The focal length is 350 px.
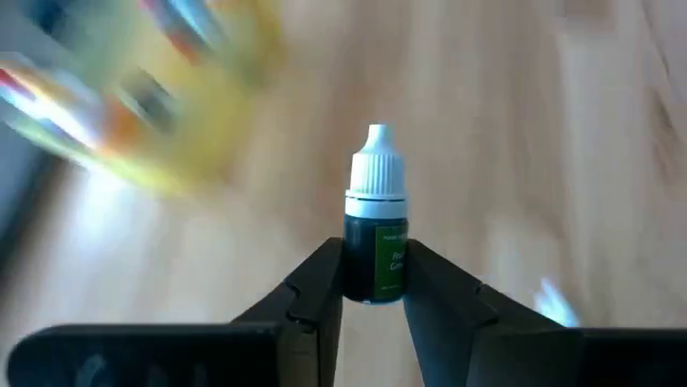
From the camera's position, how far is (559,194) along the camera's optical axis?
20.4 centimetres

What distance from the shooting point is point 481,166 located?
22.0 cm

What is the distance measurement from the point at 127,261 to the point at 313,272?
0.239 m

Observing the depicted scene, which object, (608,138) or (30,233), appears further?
(30,233)

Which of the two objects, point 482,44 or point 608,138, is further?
point 482,44

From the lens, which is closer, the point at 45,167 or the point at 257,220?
the point at 257,220

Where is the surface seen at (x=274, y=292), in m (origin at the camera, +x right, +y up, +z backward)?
(-0.014, -0.019, -0.069)

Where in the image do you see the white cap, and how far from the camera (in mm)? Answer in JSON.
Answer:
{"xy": [376, 173], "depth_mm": 93}

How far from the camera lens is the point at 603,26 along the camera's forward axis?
23.3cm

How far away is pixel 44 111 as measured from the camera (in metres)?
0.206

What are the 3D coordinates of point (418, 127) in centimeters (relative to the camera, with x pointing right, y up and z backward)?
(5.0, 4.8, -23.9)

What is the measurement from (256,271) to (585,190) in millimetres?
209

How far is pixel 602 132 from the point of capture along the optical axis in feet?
0.689

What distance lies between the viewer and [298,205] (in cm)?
24.0

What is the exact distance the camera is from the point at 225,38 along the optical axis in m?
0.240

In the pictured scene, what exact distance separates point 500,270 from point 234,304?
16.7 cm

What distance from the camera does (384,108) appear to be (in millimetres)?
250

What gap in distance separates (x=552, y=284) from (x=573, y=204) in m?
0.049
